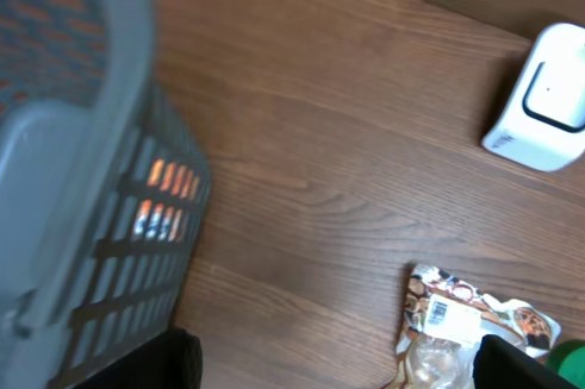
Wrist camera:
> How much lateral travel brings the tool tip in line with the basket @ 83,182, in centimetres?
Roughly 10 cm to the left.
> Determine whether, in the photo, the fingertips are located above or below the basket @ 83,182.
The fingertips appear below the basket @ 83,182 in the photo.
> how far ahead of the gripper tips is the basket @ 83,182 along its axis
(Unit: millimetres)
Approx. 70 mm.
